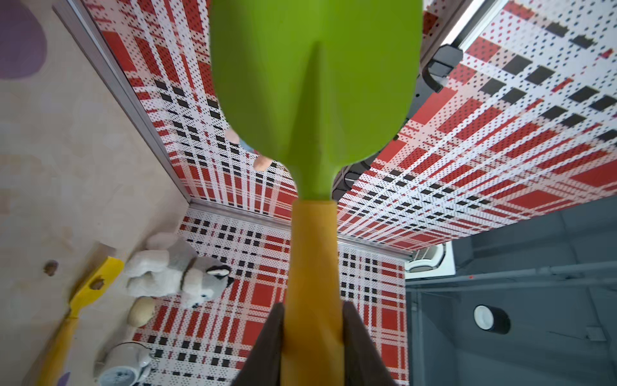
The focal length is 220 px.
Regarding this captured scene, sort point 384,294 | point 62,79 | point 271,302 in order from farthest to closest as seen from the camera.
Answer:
point 384,294, point 271,302, point 62,79

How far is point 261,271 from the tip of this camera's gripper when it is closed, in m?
0.798

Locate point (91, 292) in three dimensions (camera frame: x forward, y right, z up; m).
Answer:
(0.407, -0.415, -0.179)

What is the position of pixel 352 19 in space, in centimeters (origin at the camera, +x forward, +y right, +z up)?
(7.3, 1.4, 5.4)

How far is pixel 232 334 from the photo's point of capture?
2.408 feet

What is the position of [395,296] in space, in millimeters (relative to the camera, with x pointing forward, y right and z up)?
(912, 351, -416)

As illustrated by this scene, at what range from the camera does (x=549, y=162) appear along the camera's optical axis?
0.380m

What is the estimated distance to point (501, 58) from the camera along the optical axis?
0.844 ft

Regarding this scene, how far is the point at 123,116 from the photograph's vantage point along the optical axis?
0.396 meters

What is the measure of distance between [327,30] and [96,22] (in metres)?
0.459

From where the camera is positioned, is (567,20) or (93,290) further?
(93,290)

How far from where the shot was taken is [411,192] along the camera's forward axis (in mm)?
540

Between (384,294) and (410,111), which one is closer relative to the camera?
(410,111)

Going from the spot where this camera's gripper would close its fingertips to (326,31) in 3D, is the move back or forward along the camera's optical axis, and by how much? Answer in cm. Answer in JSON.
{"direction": "back", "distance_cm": 2.2}

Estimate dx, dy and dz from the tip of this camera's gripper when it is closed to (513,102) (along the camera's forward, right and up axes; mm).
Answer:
(204, 279, 165)

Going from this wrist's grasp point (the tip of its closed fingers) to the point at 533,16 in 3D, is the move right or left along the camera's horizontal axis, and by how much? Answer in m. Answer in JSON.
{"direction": "right", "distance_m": 0.226}

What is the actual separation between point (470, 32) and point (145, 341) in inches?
39.84

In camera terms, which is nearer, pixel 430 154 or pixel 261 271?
pixel 430 154

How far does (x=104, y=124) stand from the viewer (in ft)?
1.179

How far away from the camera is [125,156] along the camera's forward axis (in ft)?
1.387

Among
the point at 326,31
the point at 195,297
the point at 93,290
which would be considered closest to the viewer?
the point at 326,31

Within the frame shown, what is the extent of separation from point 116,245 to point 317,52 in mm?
584

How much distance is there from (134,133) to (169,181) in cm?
20.4

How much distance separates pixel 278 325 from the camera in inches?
3.11

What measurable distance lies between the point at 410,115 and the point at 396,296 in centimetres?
82.4

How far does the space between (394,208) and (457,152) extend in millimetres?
263

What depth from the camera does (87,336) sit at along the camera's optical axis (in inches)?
17.11
